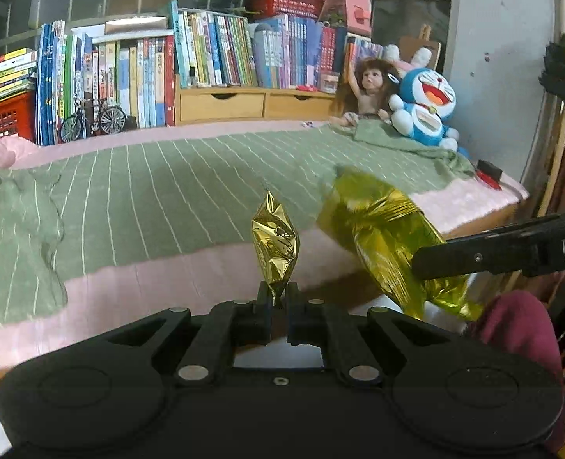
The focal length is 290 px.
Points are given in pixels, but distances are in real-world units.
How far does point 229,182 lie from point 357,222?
0.25 metres

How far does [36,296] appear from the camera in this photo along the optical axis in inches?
6.41

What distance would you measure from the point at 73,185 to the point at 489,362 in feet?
1.47

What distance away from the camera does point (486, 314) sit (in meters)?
0.36

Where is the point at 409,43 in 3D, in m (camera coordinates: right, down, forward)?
(0.424, -0.612, 0.756)

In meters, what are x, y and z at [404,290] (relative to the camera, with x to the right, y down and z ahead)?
(0.076, 0.038, 0.169)

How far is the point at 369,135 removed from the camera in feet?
2.16

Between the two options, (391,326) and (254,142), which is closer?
(391,326)

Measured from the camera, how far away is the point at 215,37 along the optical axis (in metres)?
0.65

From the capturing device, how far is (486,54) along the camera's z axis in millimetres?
541

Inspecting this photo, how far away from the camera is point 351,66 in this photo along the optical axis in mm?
771

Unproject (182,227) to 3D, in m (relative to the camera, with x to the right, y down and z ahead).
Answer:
(-0.099, -0.002, 0.278)

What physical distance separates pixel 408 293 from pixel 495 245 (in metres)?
0.07

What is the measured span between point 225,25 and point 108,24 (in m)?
0.32

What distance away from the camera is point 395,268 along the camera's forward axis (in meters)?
0.17

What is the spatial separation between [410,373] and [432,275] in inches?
4.05

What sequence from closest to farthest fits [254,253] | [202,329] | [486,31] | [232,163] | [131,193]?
[202,329] < [254,253] < [131,193] < [232,163] < [486,31]

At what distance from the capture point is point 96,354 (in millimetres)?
57

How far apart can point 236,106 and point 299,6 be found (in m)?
0.39

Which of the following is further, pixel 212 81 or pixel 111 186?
pixel 212 81

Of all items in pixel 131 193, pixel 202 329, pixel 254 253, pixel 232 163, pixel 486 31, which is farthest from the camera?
pixel 486 31

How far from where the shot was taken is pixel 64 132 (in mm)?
505

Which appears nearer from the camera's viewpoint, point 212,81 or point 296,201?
point 296,201
